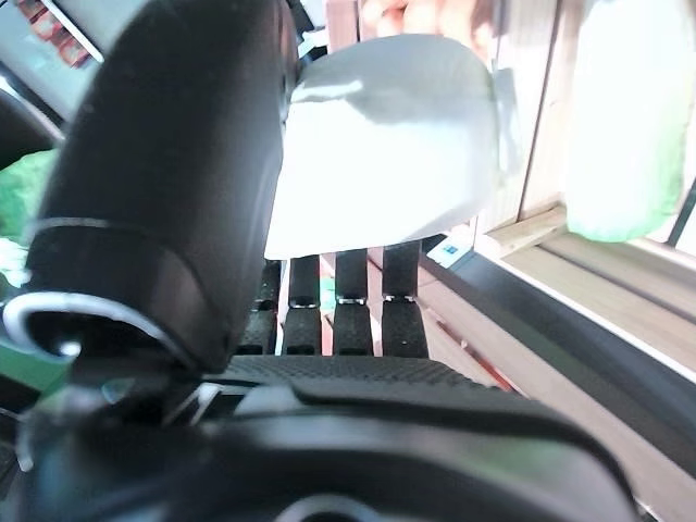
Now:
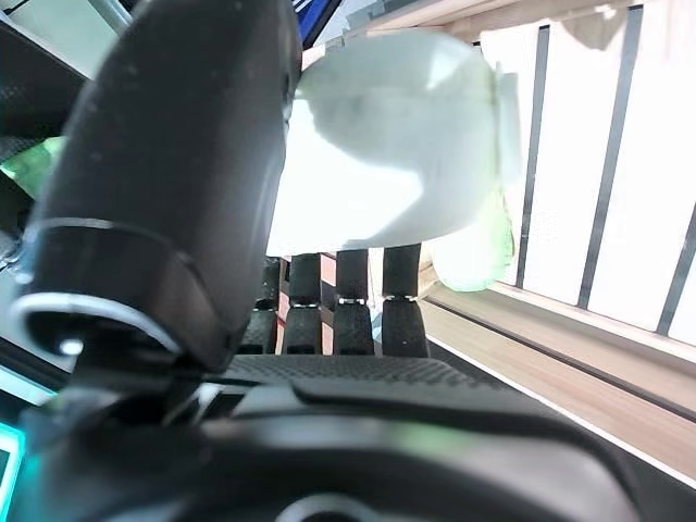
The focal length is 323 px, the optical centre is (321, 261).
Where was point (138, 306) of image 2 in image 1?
on the gripper
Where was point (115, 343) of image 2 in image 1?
on the gripper
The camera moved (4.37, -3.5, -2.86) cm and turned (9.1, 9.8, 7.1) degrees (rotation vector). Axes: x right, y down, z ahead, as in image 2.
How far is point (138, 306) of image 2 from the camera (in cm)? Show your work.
Same point in image 1: it moves with the camera, so can't triangulate
Depth: about 5.0 cm
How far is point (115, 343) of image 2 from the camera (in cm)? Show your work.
Same point in image 1: it moves with the camera, so can't triangulate
Depth: about 5.3 cm
